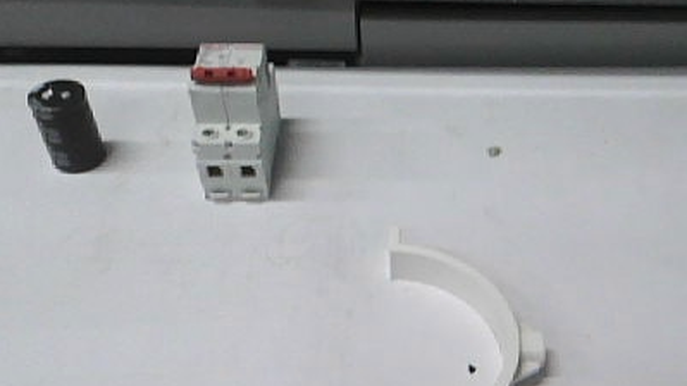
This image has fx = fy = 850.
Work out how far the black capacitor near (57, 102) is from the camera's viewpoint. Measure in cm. The camera sees the black capacitor near (57, 102) at a depth of 45.6 centimetres.
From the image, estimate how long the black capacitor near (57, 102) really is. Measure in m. The real-world length of the black capacitor near (57, 102) comes to approximately 0.052 metres.
